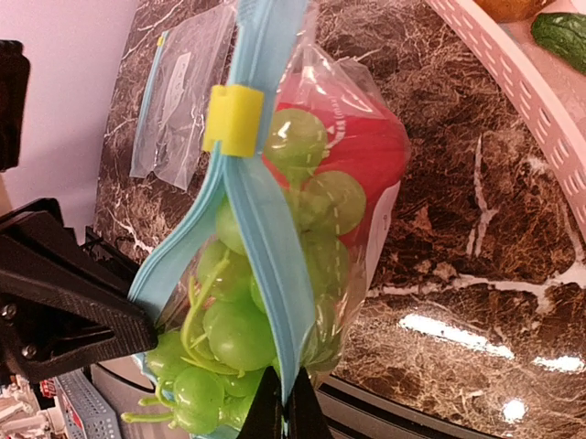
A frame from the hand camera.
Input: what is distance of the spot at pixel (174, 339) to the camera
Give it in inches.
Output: Around 4.0 inches.
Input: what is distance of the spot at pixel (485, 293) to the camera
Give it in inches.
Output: Around 6.0 inches.
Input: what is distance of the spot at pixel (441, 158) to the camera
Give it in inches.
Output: Around 6.8 inches.
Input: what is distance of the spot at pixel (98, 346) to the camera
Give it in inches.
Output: Around 3.9 inches.
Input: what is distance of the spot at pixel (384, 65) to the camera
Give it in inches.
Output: Around 7.7 inches.
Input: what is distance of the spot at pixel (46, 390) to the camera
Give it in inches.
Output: Around 23.5 inches.
